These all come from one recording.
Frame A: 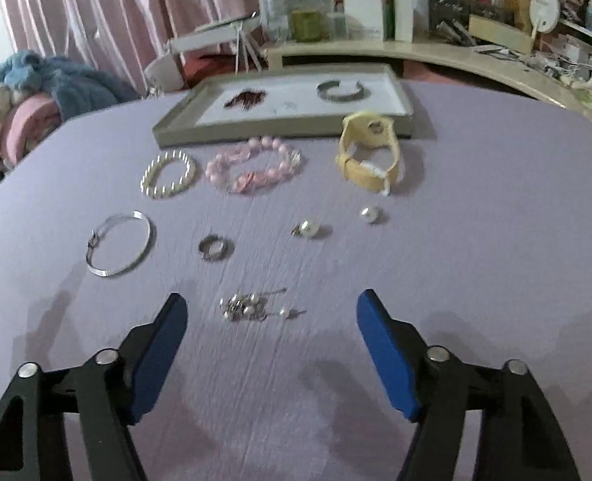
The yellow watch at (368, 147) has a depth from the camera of 10.7 inches.
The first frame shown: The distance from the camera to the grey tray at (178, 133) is 12.0 inches.
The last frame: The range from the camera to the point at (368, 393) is 5.2 inches.
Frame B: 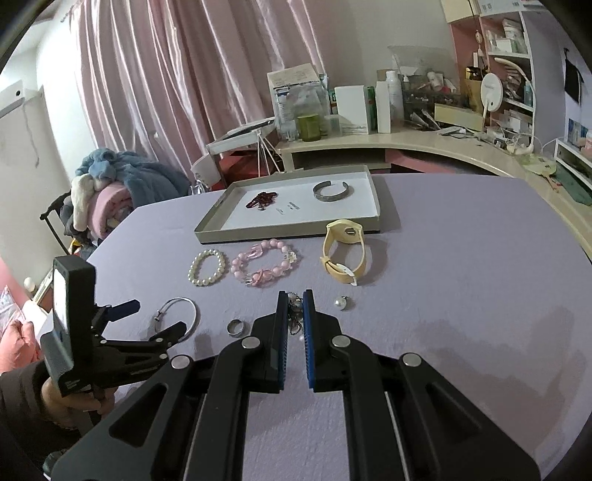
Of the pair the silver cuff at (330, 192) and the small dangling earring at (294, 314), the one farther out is the silver cuff.
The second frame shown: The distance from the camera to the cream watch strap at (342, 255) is 11.2 inches.
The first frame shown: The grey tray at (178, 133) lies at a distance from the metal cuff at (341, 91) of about 9.0 inches.
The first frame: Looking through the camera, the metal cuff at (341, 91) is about 14.8 inches away.
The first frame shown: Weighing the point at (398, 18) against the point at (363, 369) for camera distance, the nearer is the point at (363, 369).
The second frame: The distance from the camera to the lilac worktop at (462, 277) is 8.2 inches.
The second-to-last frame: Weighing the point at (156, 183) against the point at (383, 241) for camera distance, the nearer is the point at (383, 241).
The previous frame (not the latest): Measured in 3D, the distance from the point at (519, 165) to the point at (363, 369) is 10.1 inches.
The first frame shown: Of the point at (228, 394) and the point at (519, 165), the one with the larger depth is the point at (519, 165).
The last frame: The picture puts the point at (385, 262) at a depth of 10.2 inches.
